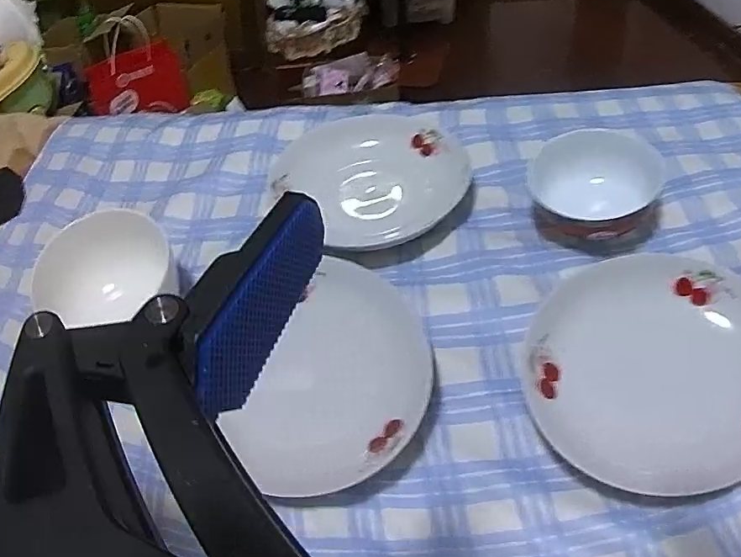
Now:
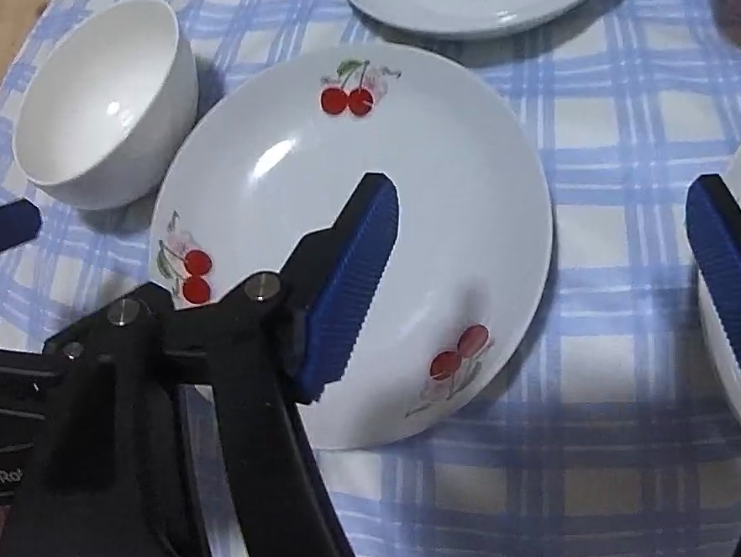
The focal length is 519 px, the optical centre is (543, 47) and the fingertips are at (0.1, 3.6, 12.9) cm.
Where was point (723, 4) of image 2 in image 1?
[537, 213]
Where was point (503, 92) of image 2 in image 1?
[393, 283]
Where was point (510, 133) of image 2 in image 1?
[400, 307]
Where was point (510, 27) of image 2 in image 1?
[393, 241]
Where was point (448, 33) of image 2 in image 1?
[351, 247]
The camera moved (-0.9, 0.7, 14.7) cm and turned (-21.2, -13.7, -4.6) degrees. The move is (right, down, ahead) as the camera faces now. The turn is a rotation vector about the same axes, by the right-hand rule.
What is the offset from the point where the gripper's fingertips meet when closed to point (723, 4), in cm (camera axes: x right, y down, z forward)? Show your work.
Same point in image 1: (537, 213)
Lens distortion: too large to triangulate
Depth ~ 30.5 cm
Right of the camera ~ 11.1 cm
Down from the camera ~ -2.6 cm
From the fingertips = (right, down, depth) - fingertips = (11.1, -2.6, 30.5) - (0.1, 3.6, 12.9) = (11.0, -6.2, 17.6) cm
Would closing now pinch that exact spot? no
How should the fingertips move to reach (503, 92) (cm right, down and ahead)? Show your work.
Same point in image 1: (393, 283)
Lens distortion: too large to triangulate
Depth ~ 25.7 cm
Right of the camera = (x - centre x) * depth / focal length = (503 - 543) * 25.7 / 519 = -2.0 cm
Down from the camera = (y - centre y) * depth / focal length = (92 - 47) * 25.7 / 519 = 2.2 cm
From the fingertips = (right, down, depth) - fingertips = (-2.0, 2.2, 25.7) - (0.1, 3.6, 12.9) = (-2.1, -1.4, 12.8) cm
Would closing now pinch that exact spot? no
